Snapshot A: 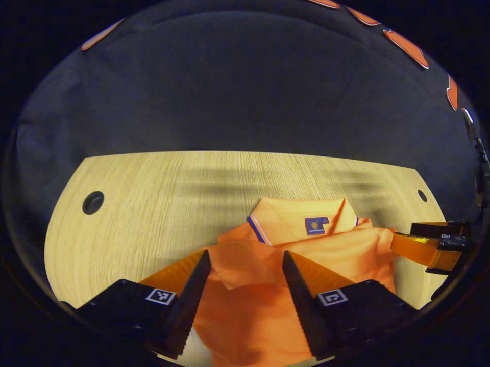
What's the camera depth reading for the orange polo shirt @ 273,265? roughly 15.4 centimetres
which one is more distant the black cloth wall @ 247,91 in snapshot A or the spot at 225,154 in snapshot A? the spot at 225,154 in snapshot A
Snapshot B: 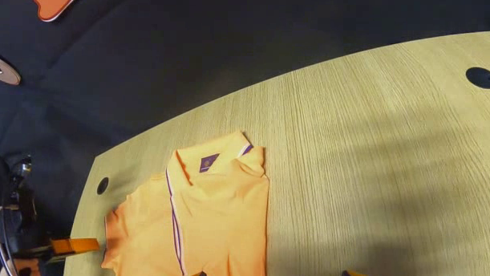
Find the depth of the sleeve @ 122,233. roughly 41.4 centimetres
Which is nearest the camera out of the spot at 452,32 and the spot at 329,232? the spot at 329,232
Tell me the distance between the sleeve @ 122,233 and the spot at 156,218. roughly 10.6 centimetres
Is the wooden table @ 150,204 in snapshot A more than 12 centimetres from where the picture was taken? yes
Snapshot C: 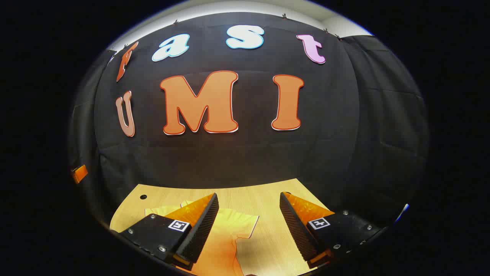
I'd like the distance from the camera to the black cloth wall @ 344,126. roughly 57.4 centimetres
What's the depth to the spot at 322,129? roughly 58.1 centimetres
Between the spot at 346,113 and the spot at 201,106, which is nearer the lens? the spot at 201,106
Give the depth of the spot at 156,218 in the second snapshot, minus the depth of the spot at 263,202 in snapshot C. -10.8 centimetres
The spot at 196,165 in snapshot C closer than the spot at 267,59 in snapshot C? no
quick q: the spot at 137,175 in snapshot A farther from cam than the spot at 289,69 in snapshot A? yes
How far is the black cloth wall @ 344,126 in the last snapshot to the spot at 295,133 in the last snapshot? roughly 37.6 centimetres
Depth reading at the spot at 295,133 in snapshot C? roughly 57.0 centimetres
